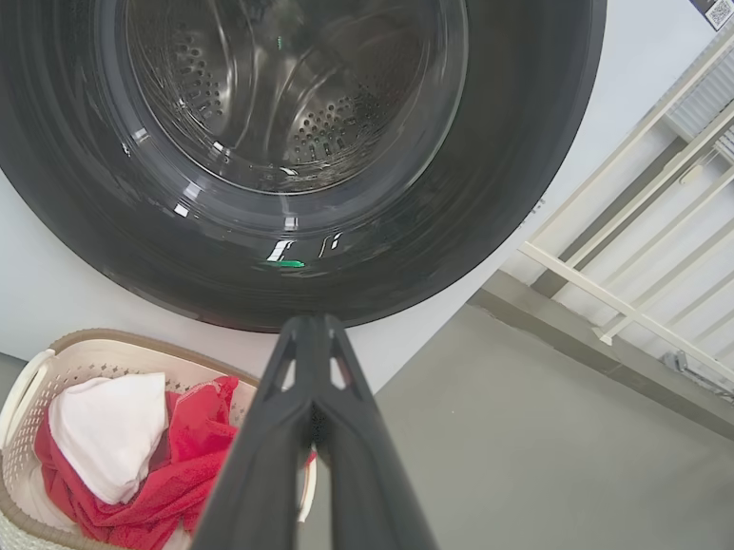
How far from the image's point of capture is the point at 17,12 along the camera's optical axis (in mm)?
296

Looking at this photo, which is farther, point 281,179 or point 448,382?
point 448,382

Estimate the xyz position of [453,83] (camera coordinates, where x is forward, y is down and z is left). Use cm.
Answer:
(40.4, -16.3, -7.3)

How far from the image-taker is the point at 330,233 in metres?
0.47

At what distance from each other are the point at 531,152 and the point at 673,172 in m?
1.31

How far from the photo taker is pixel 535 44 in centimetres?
36.9

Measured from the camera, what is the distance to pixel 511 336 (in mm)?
1523

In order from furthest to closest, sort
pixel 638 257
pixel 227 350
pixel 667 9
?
pixel 638 257, pixel 227 350, pixel 667 9

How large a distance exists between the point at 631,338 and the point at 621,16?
163.6cm

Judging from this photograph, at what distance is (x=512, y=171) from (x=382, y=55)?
0.15 metres

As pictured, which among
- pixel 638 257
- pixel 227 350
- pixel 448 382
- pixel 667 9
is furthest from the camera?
pixel 638 257

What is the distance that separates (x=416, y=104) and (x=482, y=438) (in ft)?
2.77

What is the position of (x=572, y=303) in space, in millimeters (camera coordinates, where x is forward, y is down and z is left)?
(1689, 102, -713)

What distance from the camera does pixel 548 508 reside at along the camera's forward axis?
1.02 meters

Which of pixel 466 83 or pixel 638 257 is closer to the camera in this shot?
pixel 466 83

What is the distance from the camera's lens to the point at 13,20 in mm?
298

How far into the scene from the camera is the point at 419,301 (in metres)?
0.46

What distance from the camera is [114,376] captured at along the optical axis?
0.46 metres

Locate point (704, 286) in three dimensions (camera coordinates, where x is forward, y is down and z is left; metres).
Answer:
(1.646, 0.040, -1.124)

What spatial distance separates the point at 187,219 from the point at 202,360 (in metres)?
0.17

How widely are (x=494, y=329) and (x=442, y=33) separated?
1.22 meters

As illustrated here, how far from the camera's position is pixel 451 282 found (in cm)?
45.1

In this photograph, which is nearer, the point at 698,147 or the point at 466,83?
the point at 466,83
